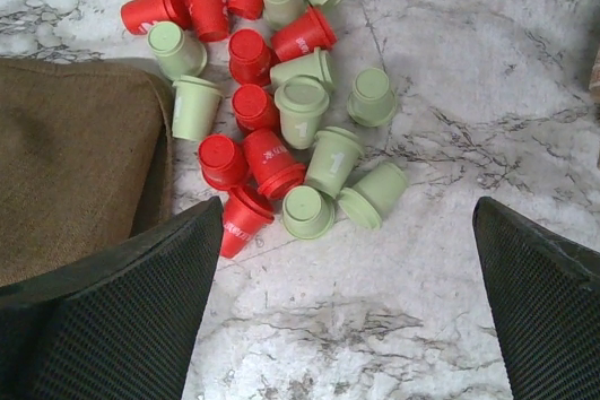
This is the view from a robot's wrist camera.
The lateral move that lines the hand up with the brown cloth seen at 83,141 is 7 inches to the left.
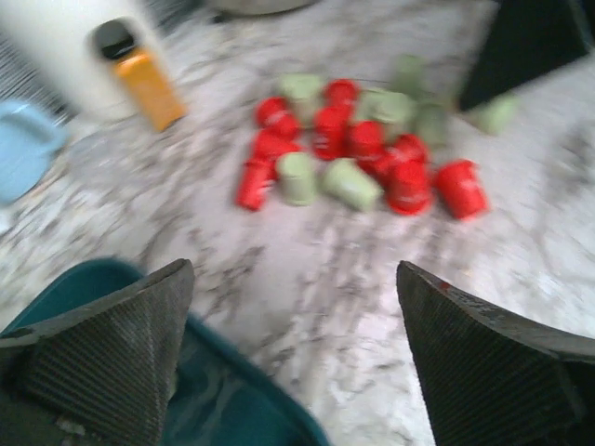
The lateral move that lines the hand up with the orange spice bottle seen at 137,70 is 6 inches to the left.
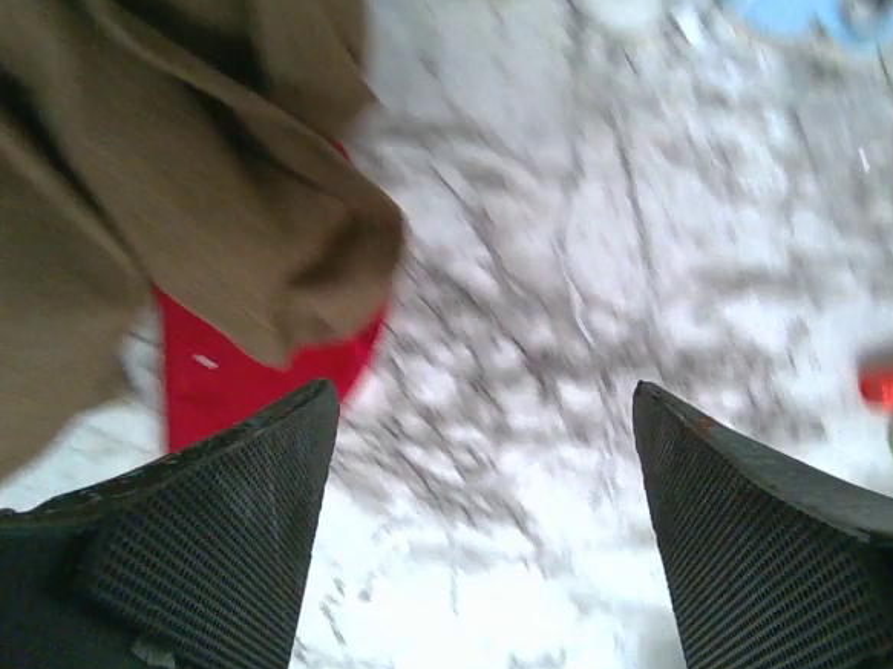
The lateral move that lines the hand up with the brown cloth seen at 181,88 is 4 inches to the left.
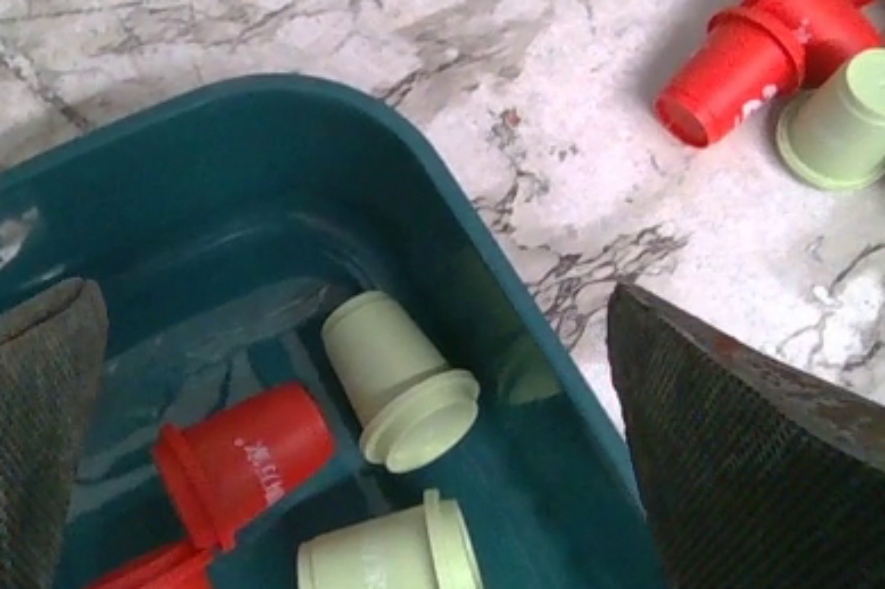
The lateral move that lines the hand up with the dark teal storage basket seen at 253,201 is 1 inch to the left.
